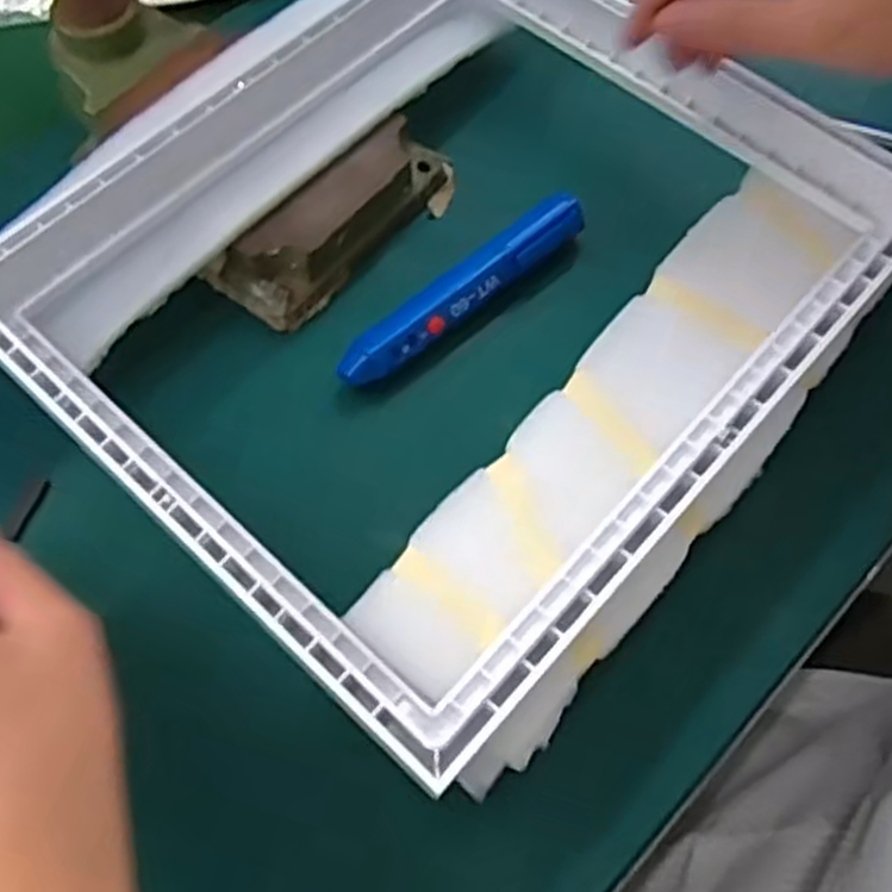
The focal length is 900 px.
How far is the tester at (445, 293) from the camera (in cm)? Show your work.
Opposite edges: (341, 383), (580, 206)
True span ≈ 14.0 cm
Apparent span = √((580 - 341)² + (383 - 206)²) = 297 px
Distance = focal length × true span / apparent span = 900 × 14.0 / 297 = 42.4 cm
